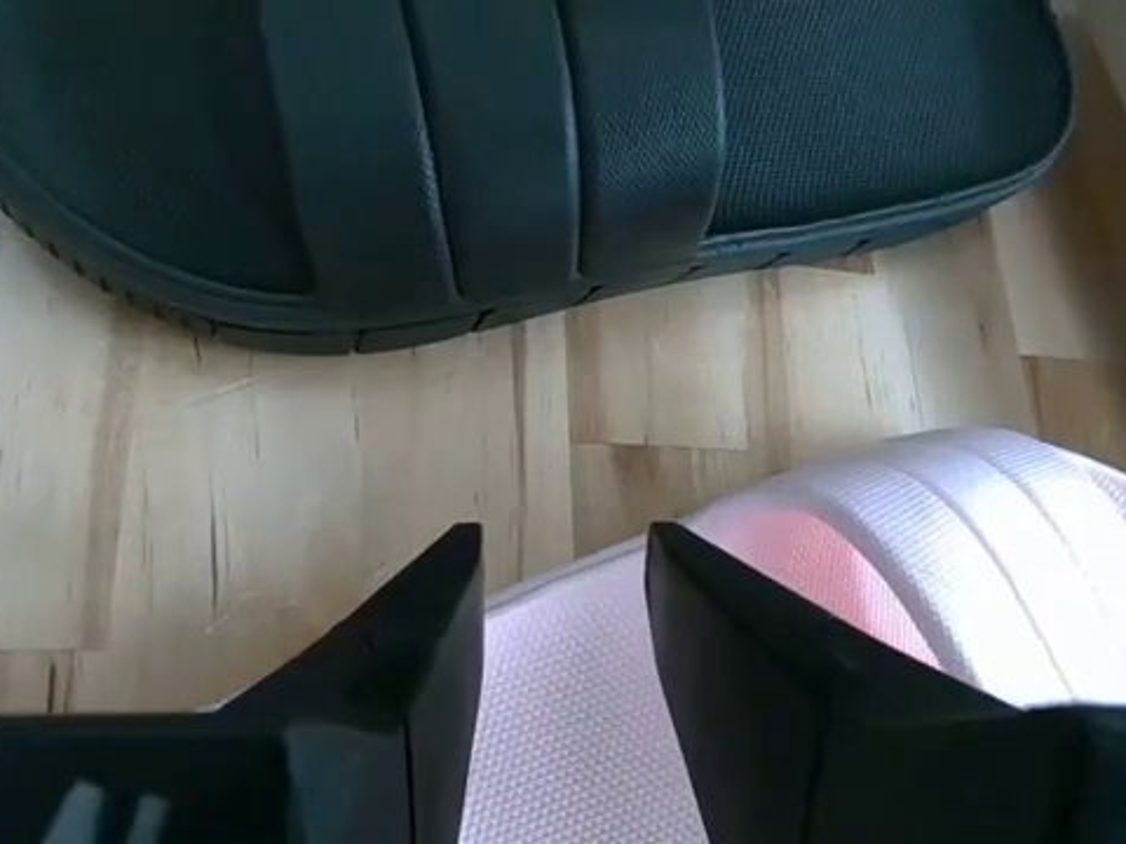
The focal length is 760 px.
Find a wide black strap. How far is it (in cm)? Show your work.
Pixel: (643, 48)
Endpoints: (580, 140), (723, 130)
Size in the image = √((723 − 580)² + (140 − 130)²) = 143 px
Real size ≈ 2.6 cm
Depth = focal length × real size / size in the image = 760 × 2.6 / 143 = 13.8 cm
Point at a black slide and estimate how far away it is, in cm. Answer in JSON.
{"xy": [341, 174], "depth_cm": 12.4}
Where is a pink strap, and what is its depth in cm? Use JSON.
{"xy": [984, 547], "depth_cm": 13.3}
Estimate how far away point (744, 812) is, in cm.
7.4
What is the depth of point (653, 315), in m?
0.183
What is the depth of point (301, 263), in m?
0.138
